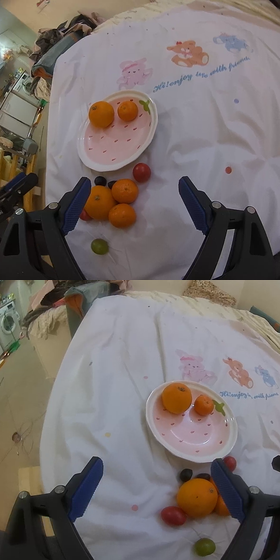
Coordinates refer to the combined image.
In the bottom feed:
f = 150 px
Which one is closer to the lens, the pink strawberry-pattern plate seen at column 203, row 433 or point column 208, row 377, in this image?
pink strawberry-pattern plate seen at column 203, row 433
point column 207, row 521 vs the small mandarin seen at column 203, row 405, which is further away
small mandarin seen at column 203, row 405
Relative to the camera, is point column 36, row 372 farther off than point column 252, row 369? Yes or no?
Yes
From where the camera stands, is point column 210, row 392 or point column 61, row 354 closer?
point column 210, row 392
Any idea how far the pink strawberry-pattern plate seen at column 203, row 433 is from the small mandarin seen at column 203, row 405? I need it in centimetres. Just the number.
6
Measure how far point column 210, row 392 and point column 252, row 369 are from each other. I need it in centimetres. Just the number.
29
